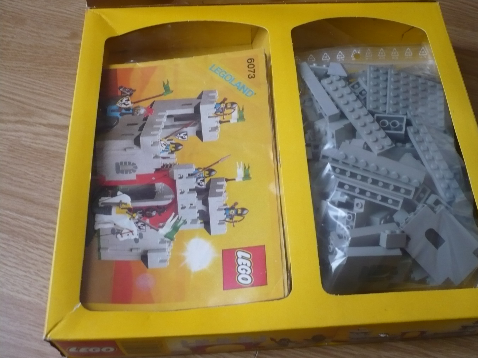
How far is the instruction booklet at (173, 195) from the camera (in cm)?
39.0
